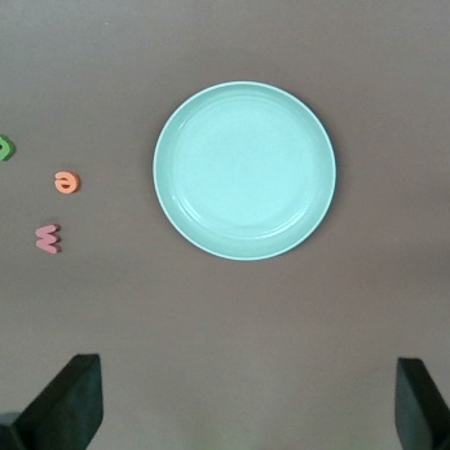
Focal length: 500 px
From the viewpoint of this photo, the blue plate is 56 cm away.
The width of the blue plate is 20 cm.
